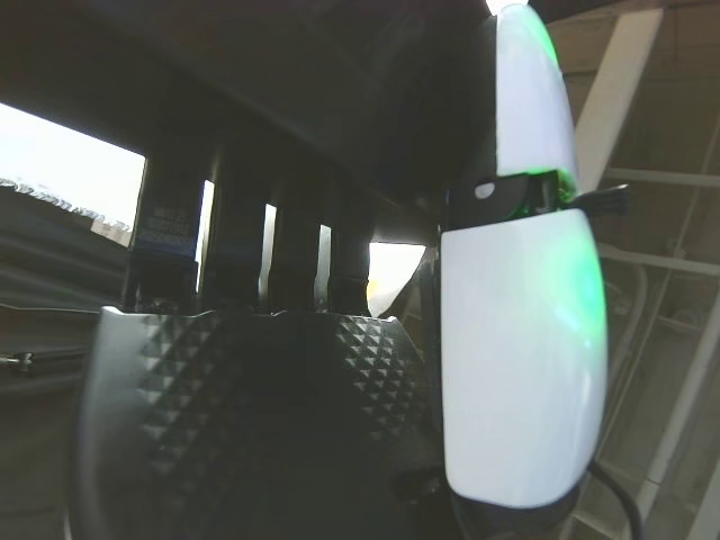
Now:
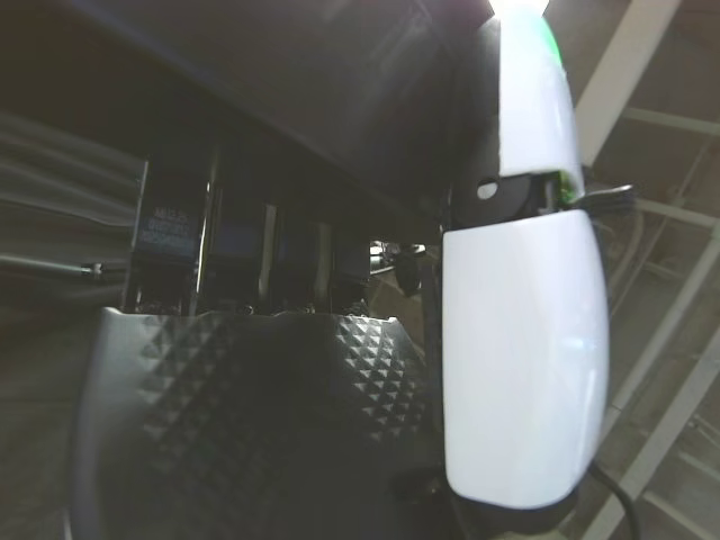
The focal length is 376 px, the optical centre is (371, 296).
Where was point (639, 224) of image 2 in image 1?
[643, 279]
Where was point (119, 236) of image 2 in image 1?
[73, 321]
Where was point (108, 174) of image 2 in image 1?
[70, 259]
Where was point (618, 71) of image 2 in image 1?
[594, 136]
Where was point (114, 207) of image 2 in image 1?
[71, 291]
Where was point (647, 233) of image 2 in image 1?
[652, 286]
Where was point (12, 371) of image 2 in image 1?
out of view
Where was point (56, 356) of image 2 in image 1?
out of view
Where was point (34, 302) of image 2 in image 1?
out of view
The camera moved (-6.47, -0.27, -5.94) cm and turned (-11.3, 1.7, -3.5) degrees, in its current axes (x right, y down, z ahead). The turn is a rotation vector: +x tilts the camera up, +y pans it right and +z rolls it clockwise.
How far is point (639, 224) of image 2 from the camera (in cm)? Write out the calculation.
Match in image 1: (643, 279)
Lens distortion: small
Without the rotation = (643, 279) rotated by (11.3, -1.7, 3.5) degrees = (635, 221)
Parallax in x = 635 - 639 = -4 px, too small to triangulate
Depth ≈ 185.4 cm
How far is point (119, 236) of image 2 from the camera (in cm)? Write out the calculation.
Match in image 1: (73, 321)
Lens distortion: too large to triangulate
Depth ≈ 61.0 cm
